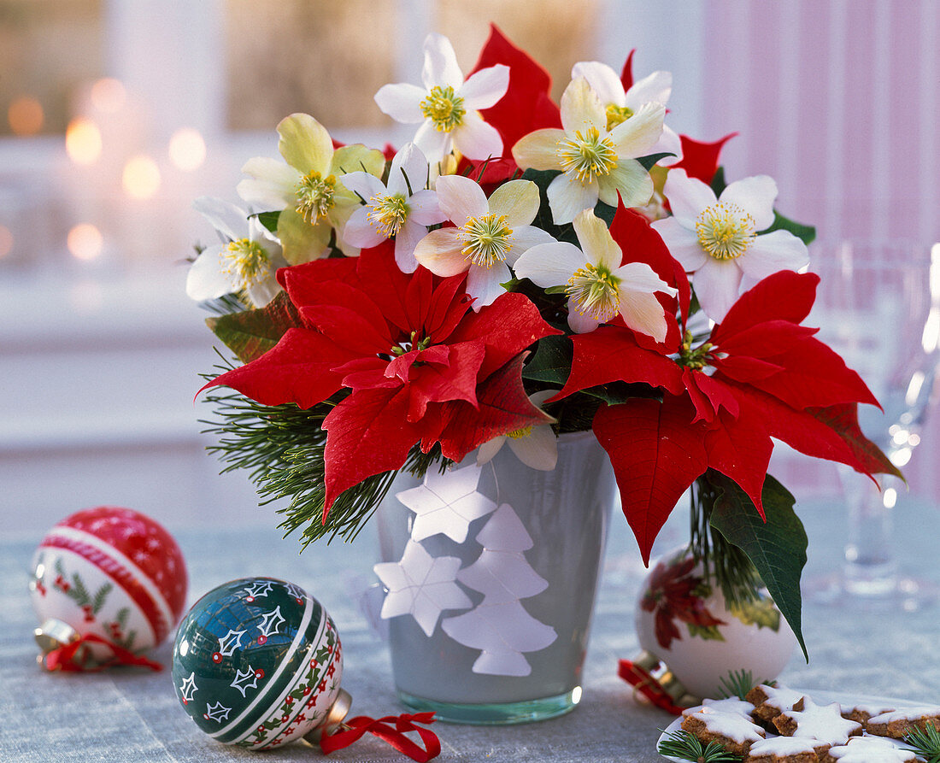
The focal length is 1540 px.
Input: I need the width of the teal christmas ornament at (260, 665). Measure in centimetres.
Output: 8.0 cm
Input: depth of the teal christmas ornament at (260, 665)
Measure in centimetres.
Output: 70.6 cm
